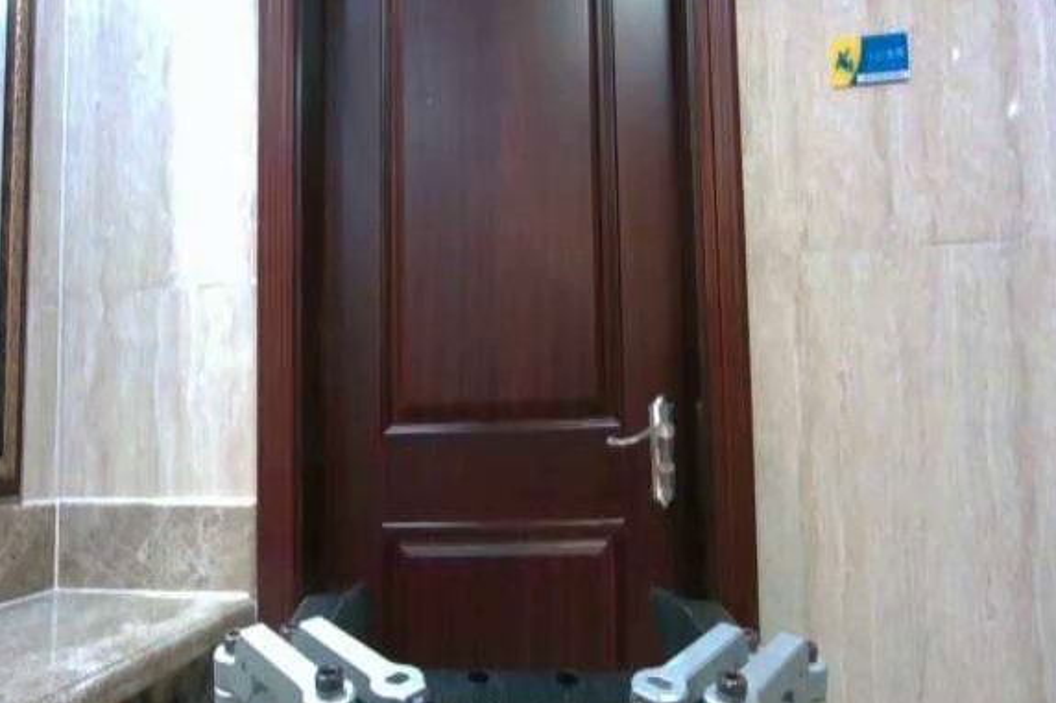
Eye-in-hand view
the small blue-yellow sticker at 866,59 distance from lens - 99.4 centimeters
